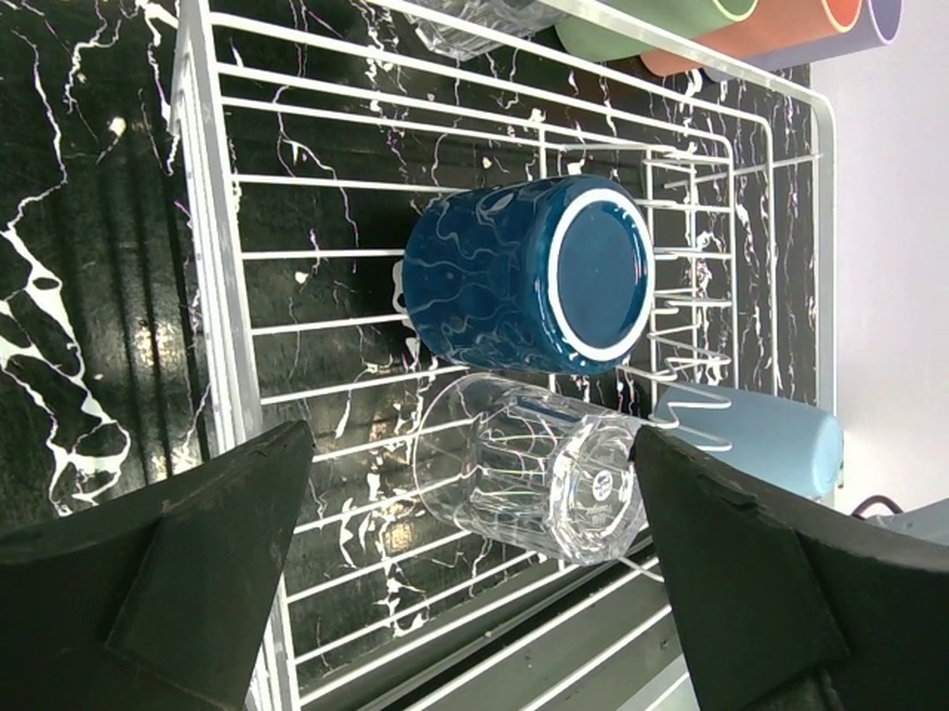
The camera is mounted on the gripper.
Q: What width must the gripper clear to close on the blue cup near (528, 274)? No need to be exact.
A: roughly 76 millimetres
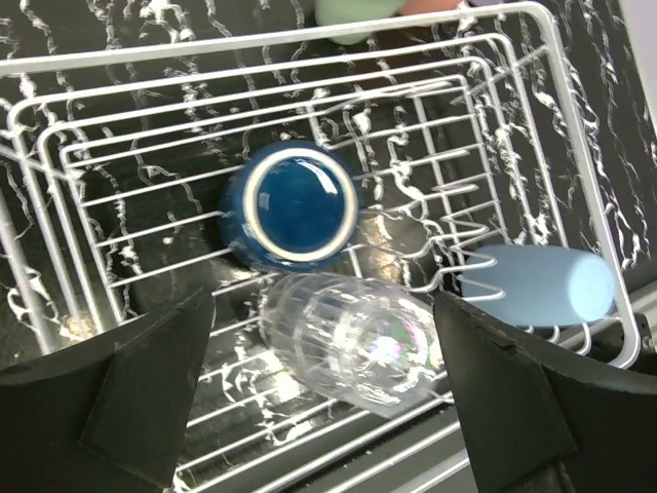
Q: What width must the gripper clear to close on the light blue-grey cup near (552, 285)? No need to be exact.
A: roughly 65 millimetres
